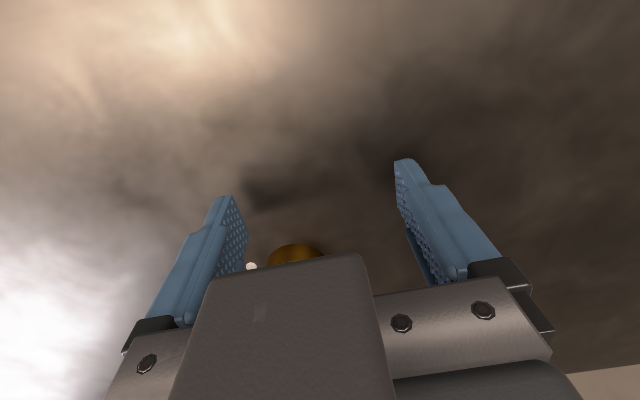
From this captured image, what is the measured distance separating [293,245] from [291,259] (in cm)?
1.3

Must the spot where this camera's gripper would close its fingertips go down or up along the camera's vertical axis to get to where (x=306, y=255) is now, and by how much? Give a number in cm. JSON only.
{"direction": "down", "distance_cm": 3.7}

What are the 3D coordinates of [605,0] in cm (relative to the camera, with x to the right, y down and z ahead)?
(12.5, -8.7, 12.6)

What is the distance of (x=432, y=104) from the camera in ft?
0.486

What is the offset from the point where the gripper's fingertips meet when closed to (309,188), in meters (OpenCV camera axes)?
(-0.004, -0.007, 0.014)

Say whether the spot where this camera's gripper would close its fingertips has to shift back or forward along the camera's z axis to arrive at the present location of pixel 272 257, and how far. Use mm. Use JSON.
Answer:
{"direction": "forward", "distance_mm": 36}

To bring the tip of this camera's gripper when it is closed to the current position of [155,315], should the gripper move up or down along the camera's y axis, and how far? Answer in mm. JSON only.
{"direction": "down", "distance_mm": 38}

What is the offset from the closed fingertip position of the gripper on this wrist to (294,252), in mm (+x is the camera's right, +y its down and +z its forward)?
(-15, 35, 31)

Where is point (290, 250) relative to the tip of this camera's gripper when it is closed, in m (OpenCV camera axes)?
(-0.018, 0.034, 0.032)

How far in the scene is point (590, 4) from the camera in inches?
5.00

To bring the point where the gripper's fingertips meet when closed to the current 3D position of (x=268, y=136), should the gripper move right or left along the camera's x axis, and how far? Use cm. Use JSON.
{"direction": "left", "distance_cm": 2.6}

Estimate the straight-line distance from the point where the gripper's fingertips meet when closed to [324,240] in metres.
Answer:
0.047

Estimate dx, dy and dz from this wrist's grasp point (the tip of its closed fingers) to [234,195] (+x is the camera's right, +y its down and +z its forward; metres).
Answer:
(-0.049, -0.002, 0.015)

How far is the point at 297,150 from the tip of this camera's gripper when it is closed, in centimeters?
2.9

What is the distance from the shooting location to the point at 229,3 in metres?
0.122

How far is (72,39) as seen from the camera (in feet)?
0.415

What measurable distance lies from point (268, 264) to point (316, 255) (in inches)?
1.29

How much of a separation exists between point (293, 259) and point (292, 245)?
0.044ft

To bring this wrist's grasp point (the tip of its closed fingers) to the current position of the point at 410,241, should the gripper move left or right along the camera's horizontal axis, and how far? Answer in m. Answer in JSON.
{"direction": "right", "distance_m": 0.043}

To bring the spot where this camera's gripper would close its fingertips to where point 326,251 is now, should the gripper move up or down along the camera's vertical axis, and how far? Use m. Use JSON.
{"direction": "down", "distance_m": 0.036}
